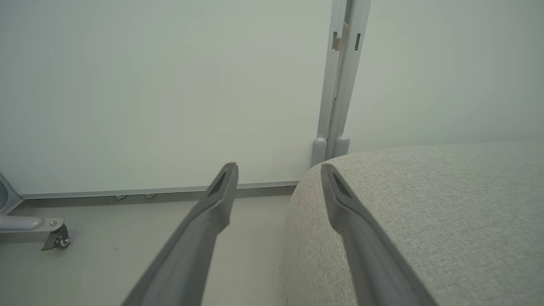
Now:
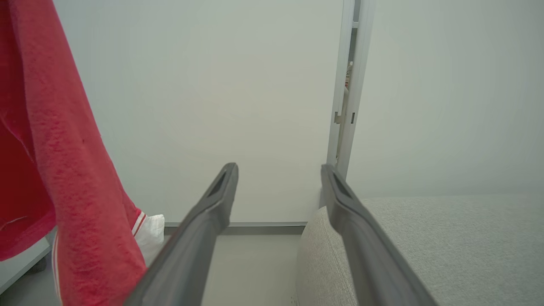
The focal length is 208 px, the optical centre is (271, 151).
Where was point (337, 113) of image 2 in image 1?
[337, 34]
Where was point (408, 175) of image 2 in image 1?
[419, 120]
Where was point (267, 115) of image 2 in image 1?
[239, 39]
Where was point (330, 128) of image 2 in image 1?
[326, 57]
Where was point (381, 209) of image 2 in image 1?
[404, 164]
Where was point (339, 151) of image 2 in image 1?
[337, 91]
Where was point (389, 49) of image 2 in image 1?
out of view
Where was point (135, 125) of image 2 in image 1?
[52, 63]
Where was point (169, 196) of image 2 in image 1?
[122, 159]
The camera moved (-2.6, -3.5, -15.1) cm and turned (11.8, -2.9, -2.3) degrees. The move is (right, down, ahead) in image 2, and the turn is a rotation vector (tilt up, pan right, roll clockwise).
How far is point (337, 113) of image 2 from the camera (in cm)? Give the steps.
In image 1: (337, 34)
Lens distortion: small
With the camera's turn undone = (337, 34) rotated by (-11.8, 2.9, 2.3) degrees = (346, 86)
Parallax in y = 86 - 113 = -27 px
Pixels from centre = 86 - 151 = -65 px
Depth = (focal length * move down - pixels from centre * move ahead) / parallax = (208 * (-3.5) - (-65) * (-15.1)) / (-27) = (-728 - 981.5) / (-27) = -1709.5 / (-27) = 63.3 cm
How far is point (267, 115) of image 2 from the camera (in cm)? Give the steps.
In image 1: (239, 39)
Lens distortion: small
With the camera's turn undone = (239, 39) rotated by (-11.8, 2.9, 2.3) degrees = (255, 89)
Parallax in y = 89 - 115 = -26 px
Pixels from centre = 89 - 151 = -62 px
Depth = (focal length * move down - pixels from centre * move ahead) / parallax = (208 * (-3.5) - (-62) * (-15.1)) / (-26) = (-728 - 936.2) / (-26) = -1664.2 / (-26) = 64.0 cm
